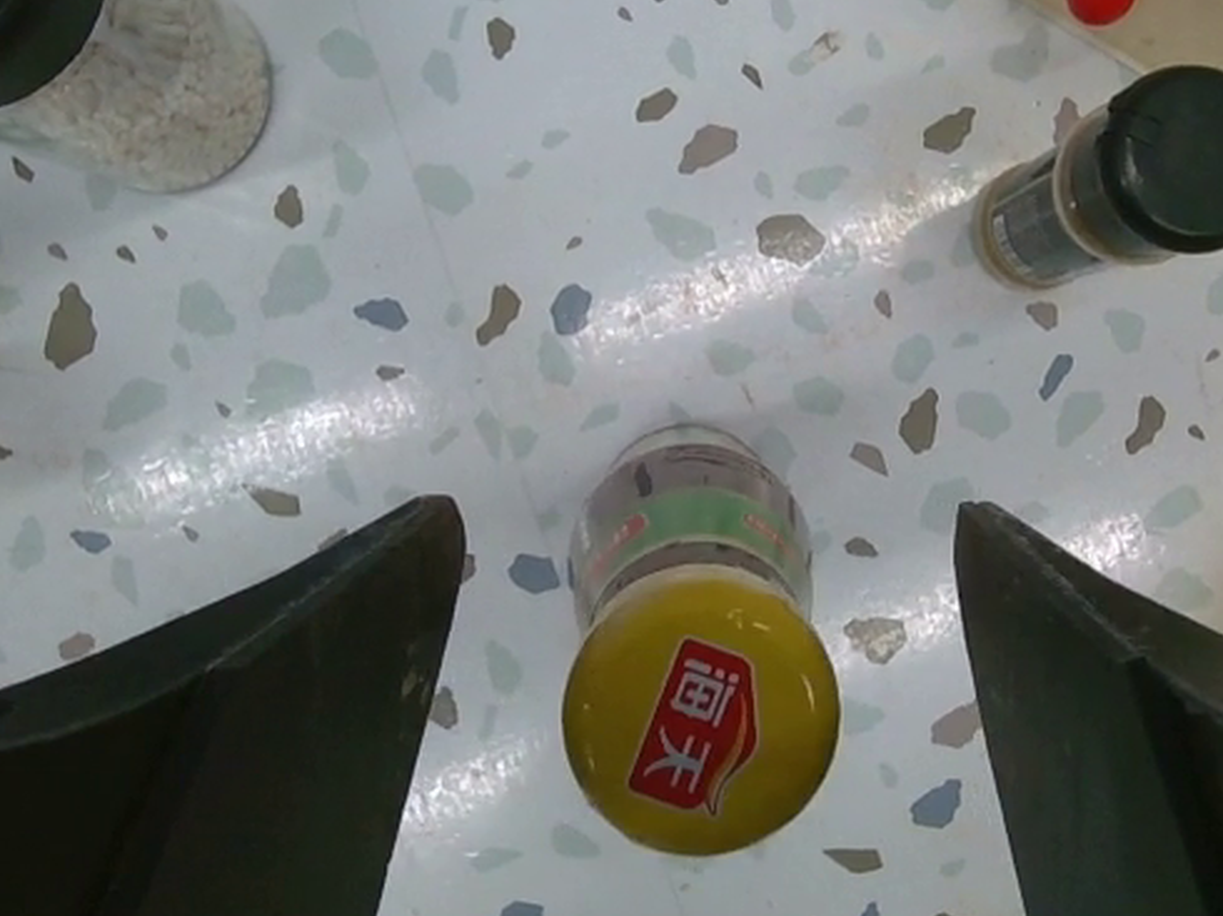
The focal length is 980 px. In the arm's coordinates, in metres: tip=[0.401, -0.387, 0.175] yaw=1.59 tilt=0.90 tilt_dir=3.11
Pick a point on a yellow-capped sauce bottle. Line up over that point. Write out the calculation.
Yellow-capped sauce bottle: at (702, 690)
Where the gripper would land: (705, 523)
Offset right in the image ≈ 0.000 m
Offset up in the image ≈ -0.016 m
Image right, in the arm's axes = (cos(yaw), sin(yaw)) = (cos(1.59), sin(1.59)) = (-0.019, 1.000)
Image up, in the arm's axes = (-sin(yaw), cos(yaw)) = (-1.000, -0.019)
Move = offset right × image right + offset up × image up = 0.000 × (-0.019, 1.000) + (-0.016) × (-1.000, -0.019) = (0.016, 0.000) m
New position = tip + move = (0.401, -0.387) + (0.016, 0.000) = (0.417, -0.387) m
Length of the move = √(0.016² + 0.000²) = 0.016 m
Lined up before moving (within 0.02 m)? 0.016 < 0.02, so yes
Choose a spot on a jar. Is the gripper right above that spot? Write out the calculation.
Jar: at (1174, 168)
Where the gripper would land: (705, 523)
Offset right in the image ≈ 0.100 m
Offset up in the image ≈ 0.069 m
Image right, in the arm's axes = (cos(yaw), sin(yaw)) = (cos(1.59), sin(1.59)) = (-0.019, 1.000)
Image up, in the arm's axes = (-sin(yaw), cos(yaw)) = (-1.000, -0.019)
Move = offset right × image right + offset up × image up = 0.100 × (-0.019, 1.000) + 0.069 × (-1.000, -0.019) = (-0.071, 0.099) m
New position = tip + move = (0.401, -0.387) + (-0.071, 0.099) = (0.330, -0.288) m
Length of the move = √((-0.071)² + 0.099²) = 0.122 m
Lined up (within 0.02 m)? 0.122 ≥ 0.02, so no
